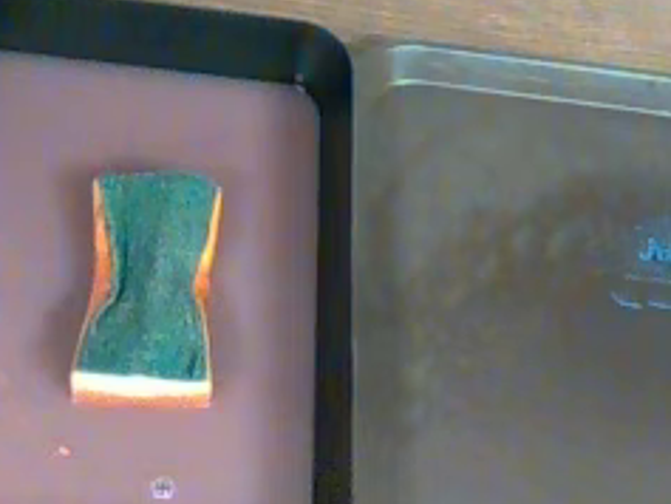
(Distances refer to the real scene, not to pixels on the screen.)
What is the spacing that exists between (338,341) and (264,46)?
0.15 m

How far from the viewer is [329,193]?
1.376 ft

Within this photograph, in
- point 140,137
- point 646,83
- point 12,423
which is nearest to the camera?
point 12,423

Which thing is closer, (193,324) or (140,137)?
(193,324)

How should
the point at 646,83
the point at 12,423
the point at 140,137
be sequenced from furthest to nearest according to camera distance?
the point at 646,83
the point at 140,137
the point at 12,423

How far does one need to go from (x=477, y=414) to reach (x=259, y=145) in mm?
158

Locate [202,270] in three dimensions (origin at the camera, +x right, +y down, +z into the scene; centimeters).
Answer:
(-5.5, 0.8, 37.6)

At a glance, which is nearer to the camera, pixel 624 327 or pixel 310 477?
pixel 310 477

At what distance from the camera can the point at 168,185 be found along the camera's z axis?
386 millimetres

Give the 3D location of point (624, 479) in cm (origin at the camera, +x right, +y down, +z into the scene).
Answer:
(12.3, 9.8, 39.5)

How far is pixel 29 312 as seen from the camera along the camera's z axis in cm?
37.2

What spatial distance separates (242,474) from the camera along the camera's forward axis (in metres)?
0.36

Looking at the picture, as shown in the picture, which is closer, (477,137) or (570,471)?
(570,471)

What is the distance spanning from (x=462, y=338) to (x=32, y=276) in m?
0.19

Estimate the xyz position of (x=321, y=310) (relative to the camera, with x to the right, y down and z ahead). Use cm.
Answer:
(-0.7, 2.5, 39.5)

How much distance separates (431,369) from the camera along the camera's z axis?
40.1cm

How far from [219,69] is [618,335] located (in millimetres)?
224

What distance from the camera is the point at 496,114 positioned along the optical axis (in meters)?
0.47

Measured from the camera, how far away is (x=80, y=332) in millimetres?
372

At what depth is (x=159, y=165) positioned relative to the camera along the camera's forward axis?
0.42 meters

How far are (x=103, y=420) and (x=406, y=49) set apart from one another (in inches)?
9.33

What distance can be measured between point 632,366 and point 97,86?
27.7cm

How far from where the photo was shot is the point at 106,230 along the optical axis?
376 mm
